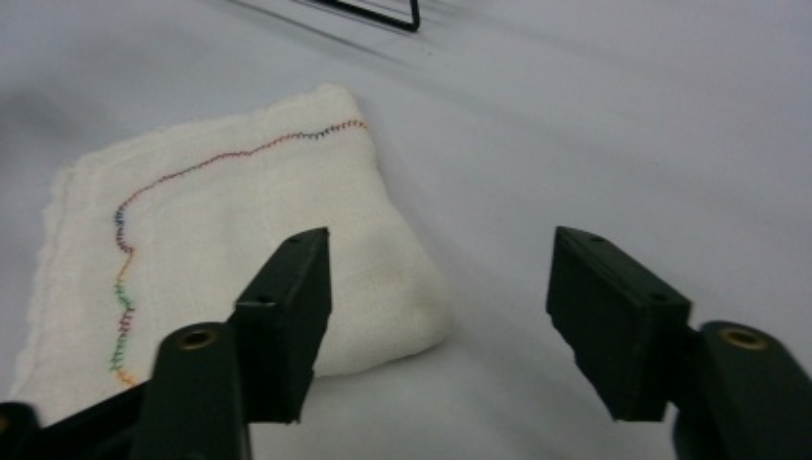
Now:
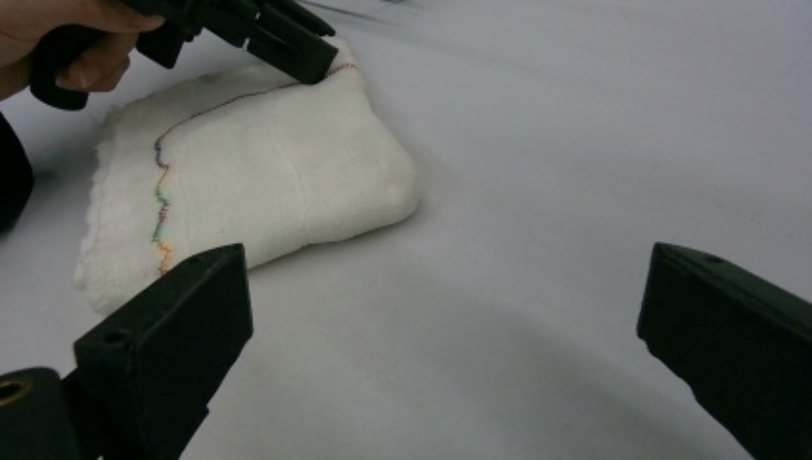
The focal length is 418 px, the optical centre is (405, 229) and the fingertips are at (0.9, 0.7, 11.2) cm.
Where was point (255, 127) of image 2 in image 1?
[241, 205]
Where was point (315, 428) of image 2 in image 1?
out of view
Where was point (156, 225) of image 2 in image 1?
[116, 341]
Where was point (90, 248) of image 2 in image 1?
[29, 374]
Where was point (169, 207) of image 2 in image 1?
[133, 314]
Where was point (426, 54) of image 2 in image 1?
[444, 108]
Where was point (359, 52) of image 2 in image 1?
[365, 102]
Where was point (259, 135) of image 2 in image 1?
[246, 217]
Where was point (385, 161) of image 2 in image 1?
[411, 280]
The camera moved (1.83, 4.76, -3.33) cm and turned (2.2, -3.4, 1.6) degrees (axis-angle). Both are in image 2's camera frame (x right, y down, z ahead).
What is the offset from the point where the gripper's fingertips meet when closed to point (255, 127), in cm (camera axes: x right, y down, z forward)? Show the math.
In image 1: (241, 205)
Lens distortion: small
Corrected for the turn = (241, 205) rotated by (-2.2, 3.4, -1.6) degrees = (269, 226)
Parallax in y = 226 - 127 = 99 px
Pixels from centre = 226 - 229 = -3 px
Depth = (focal length * move down - pixels from centre * move ahead) / parallax = (418 * 4.76 - (-3) * (-3.33)) / 99 = (1989.68 - 9.99) / 99 = 1979.69 / 99 = 20.0 cm
Right of the camera = (x - centre x) * depth / focal length = (255 - 405) * 20.0 / 418 = -7.2 cm
Down from the camera = (y - centre y) * depth / focal length = (127 - 229) * 20.0 / 418 = -4.9 cm
Offset = (right, down, depth) - fingertips = (-7.2, -4.9, 20.0) - (0.9, 0.7, 11.2) = (-8.1, -5.6, 8.8) cm
Between the fingers? no
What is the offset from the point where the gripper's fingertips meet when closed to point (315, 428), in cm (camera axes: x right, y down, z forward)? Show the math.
In image 1: out of view, so can't triangulate
Estimated depth ~ 13.1 cm
Right of the camera = (x - centre x) * depth / focal length = (315 - 405) * 13.1 / 418 = -2.8 cm
Down from the camera = (y - centre y) * depth / focal length = (428 - 229) * 13.1 / 418 = 6.2 cm
Offset = (right, down, depth) - fingertips = (-2.8, 6.2, 13.1) - (0.9, 0.7, 11.2) = (-3.7, 5.5, 1.9) cm
Between the fingers? no
